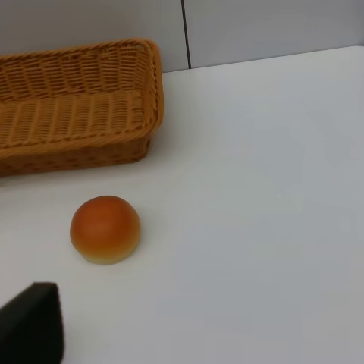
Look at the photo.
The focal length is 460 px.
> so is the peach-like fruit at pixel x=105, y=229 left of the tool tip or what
Yep.
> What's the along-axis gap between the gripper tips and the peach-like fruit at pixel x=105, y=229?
276 mm from the fingertips.
